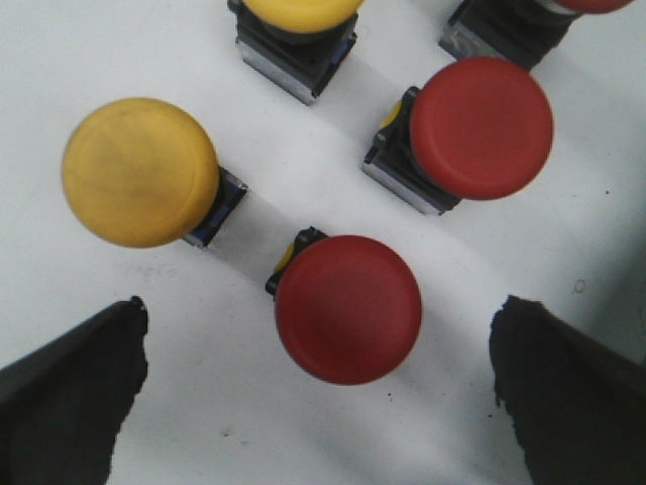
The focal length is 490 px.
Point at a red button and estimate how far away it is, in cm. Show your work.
Location: (348, 300)
Edges: (348, 235), (348, 383)
Span in pixels = 383 − 235 = 148 px
True span ≈ 3.7 cm
Depth = focal length × true span / span in pixels = 490 × 3.7 / 148 = 12.2 cm
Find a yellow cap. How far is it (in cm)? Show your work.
Location: (142, 172)
Edges: (63, 172), (218, 172)
Span in pixels = 218 − 63 = 155 px
True span ≈ 3.7 cm
Depth = focal length × true span / span in pixels = 490 × 3.7 / 155 = 11.7 cm
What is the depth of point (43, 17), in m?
0.19
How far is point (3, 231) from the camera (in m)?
0.19
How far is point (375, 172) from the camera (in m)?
0.19
